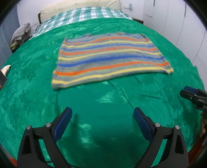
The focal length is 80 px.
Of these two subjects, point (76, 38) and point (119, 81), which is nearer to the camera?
point (119, 81)

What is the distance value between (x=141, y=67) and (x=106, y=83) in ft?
0.355

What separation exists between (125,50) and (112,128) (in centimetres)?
22.7

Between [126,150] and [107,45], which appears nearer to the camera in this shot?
[126,150]

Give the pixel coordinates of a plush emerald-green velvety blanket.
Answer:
[32,79]

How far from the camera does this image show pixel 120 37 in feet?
0.983

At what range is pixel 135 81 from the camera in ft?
0.551

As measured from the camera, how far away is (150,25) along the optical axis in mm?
1088

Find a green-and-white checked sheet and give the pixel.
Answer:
[82, 15]

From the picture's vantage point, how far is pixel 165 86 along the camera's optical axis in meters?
0.160

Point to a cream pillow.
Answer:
(77,6)

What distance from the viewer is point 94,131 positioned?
114 millimetres

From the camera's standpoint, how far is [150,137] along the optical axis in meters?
0.056

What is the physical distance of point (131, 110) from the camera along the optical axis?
132 millimetres

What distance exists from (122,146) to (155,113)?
88 mm

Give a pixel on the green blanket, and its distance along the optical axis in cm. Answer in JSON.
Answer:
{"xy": [39, 103], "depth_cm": 14.1}

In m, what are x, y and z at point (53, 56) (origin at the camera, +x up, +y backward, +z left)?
(0.110, -0.241, 0.179)

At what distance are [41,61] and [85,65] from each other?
198mm

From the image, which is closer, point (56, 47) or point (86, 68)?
point (86, 68)

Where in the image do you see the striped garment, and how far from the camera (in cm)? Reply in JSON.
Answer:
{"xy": [110, 58], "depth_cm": 21.0}

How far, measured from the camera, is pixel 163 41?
13.28 inches

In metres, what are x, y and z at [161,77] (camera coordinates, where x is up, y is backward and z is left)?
(0.024, -0.177, -0.163)
